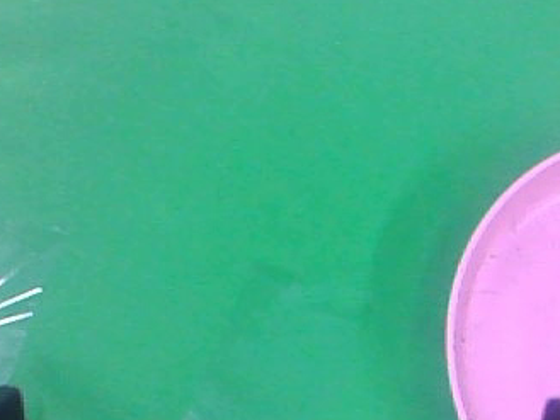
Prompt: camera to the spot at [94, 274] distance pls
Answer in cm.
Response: 39.0 cm

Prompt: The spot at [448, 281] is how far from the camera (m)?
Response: 0.388 m

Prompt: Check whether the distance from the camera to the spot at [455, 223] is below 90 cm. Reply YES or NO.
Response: YES

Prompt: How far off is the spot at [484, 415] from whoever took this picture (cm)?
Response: 36.4 cm

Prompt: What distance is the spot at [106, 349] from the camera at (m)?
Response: 0.378 m

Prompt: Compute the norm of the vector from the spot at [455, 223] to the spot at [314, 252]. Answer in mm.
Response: 68 mm

